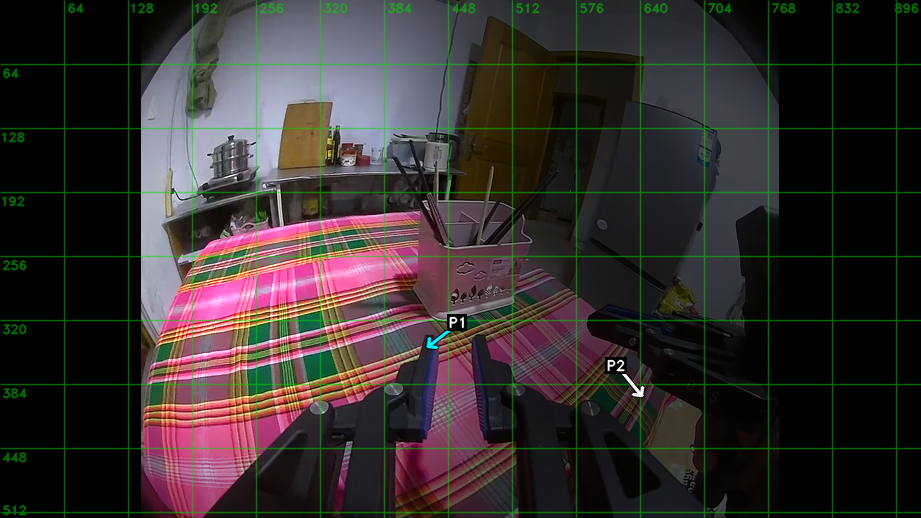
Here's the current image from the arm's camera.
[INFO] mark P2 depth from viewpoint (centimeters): 24.9
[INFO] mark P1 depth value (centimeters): 10.9
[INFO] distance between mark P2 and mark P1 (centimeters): 34.1
